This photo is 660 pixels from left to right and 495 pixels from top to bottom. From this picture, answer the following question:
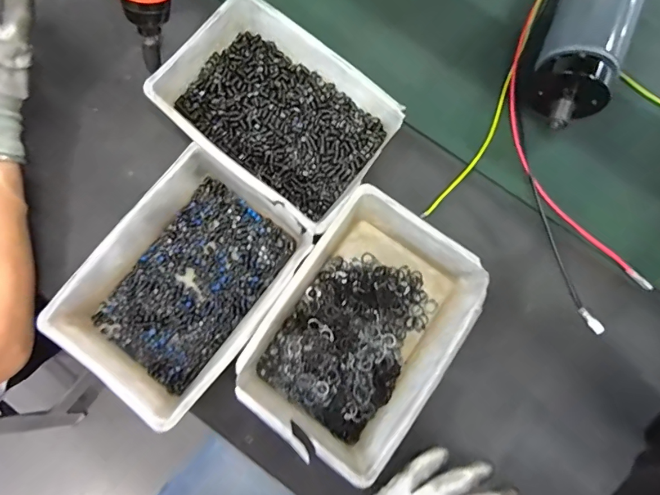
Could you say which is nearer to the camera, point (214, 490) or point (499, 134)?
point (499, 134)

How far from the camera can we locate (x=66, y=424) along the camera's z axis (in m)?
1.022

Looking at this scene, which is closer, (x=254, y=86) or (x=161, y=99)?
(x=161, y=99)

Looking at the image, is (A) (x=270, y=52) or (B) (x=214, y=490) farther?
(B) (x=214, y=490)

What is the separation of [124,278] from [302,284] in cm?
17.2

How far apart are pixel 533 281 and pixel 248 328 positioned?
275 millimetres

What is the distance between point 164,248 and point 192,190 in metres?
0.061

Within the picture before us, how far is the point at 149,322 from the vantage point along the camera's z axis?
373mm

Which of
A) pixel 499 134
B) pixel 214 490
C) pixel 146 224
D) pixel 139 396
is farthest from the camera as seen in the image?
pixel 214 490

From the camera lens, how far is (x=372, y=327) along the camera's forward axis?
388mm

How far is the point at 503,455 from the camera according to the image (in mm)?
391

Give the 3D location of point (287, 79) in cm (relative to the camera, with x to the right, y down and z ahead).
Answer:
(-4.3, -16.7, 41.4)

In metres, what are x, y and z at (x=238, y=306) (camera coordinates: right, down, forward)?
(-0.085, 0.054, 0.381)

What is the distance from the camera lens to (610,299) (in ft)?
1.378

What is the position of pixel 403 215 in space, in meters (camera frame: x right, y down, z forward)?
(0.061, -0.027, 0.362)

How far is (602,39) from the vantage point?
1.364 feet

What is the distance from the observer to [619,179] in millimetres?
447

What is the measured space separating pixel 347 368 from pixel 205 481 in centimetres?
27.3

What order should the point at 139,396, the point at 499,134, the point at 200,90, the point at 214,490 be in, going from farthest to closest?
the point at 214,490 → the point at 499,134 → the point at 200,90 → the point at 139,396

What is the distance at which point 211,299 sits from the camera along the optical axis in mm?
383

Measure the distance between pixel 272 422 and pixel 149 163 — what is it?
27.2 centimetres

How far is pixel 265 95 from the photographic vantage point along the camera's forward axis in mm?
410

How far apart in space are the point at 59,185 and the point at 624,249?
1.851ft
